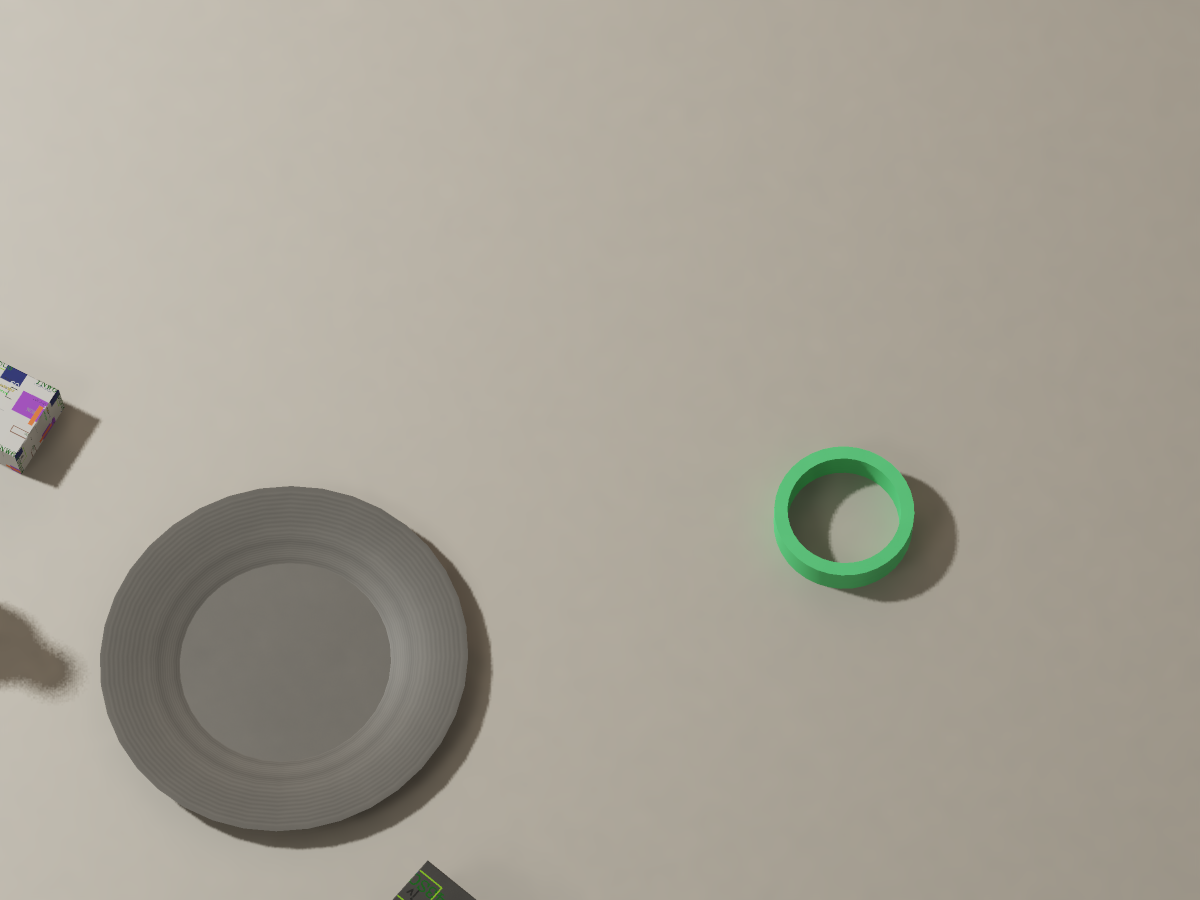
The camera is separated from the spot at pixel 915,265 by 2.91 m.
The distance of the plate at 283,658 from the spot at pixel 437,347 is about 0.25 m.
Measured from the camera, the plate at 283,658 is 2.80 m away.
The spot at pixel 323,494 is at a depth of 2.84 m.
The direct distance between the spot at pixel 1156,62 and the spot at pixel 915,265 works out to 0.24 m.
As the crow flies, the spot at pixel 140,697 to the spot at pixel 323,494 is 0.19 m.
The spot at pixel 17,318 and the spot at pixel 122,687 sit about 0.29 m from each other.
